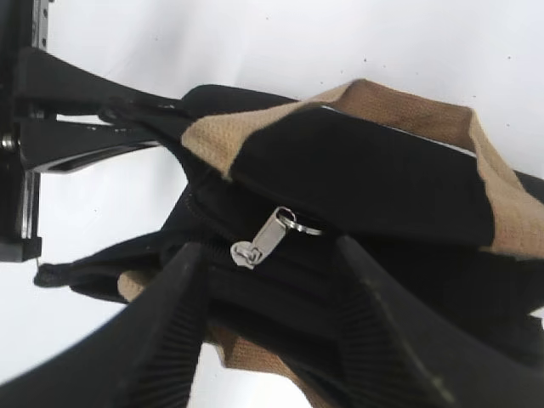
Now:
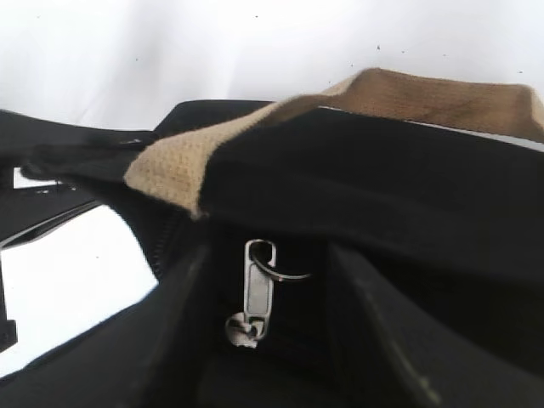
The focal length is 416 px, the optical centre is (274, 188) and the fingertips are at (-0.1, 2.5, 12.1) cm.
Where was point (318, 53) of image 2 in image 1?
[315, 58]
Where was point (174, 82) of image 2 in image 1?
[189, 64]
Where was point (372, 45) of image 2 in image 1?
[360, 57]
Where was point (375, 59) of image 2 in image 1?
[361, 69]
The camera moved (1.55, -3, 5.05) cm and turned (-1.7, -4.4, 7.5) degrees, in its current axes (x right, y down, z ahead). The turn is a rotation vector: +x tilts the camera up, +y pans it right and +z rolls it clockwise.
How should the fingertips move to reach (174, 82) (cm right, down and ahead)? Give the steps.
Same point in image 1: (189, 64)
Lens distortion: small
Corrected for the turn = (189, 64) rotated by (1.7, 4.4, -7.5) degrees = (205, 62)
Disparity in x = 205 - 174 = 31 px
Pixels from centre = 205 - 274 = -69 px
Depth = (focal length * move right - pixels from centre * move ahead) / disparity = (416 * 1.55 - (-69) * 5.05) / 31 = (644.8 - (-348.45)) / 31 = 993.25 / 31 = 32.0 cm
Right of the camera = (x - centre x) * depth / focal length = (174 - 274) * 32.0 / 416 = -7.7 cm
Down from the camera = (y - centre y) * depth / focal length = (82 - 188) * 32.0 / 416 = -8.2 cm
Offset = (right, down, depth) - fingertips = (-7.7, -8.2, 32.0) - (-0.1, 2.5, 12.1) = (-7.6, -10.7, 19.9) cm
Between the fingers? no
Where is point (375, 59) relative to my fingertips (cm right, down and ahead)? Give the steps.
Same point in image 1: (361, 69)
Lens distortion: small
Corrected for the turn = (361, 69) rotated by (1.7, 4.4, -7.5) degrees = (378, 40)
Disparity in y = 40 - 59 = -19 px
Pixels from centre = 40 - 188 = -148 px
Depth = (focal length * move down - pixels from centre * move ahead) / disparity = (416 * (-3) - (-148) * 5.05) / (-19) = (-1248 - (-747.4)) / (-19) = -500.6 / (-19) = 26.3 cm
Right of the camera = (x - centre x) * depth / focal length = (375 - 274) * 26.3 / 416 = 6.4 cm
Down from the camera = (y - centre y) * depth / focal length = (59 - 188) * 26.3 / 416 = -8.2 cm
Offset = (right, down, depth) - fingertips = (6.4, -8.2, 26.3) - (-0.1, 2.5, 12.1) = (6.5, -10.7, 14.2) cm
Between the fingers? no
